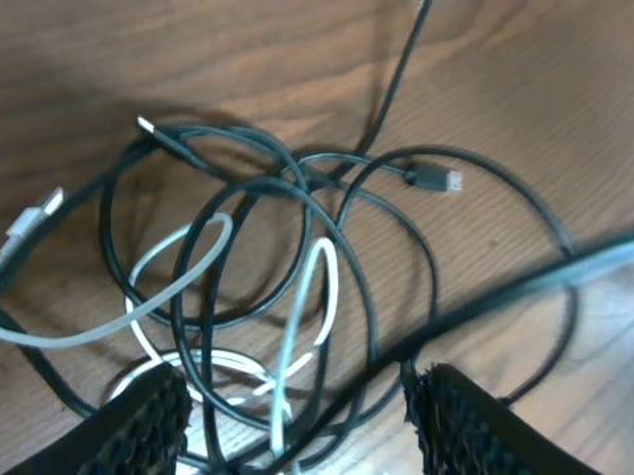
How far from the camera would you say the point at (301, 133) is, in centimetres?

23.7

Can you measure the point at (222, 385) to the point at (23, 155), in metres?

0.135

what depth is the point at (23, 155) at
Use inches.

7.1

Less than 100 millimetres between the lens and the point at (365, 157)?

No.

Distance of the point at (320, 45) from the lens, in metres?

0.251

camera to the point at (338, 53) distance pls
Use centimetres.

25.5

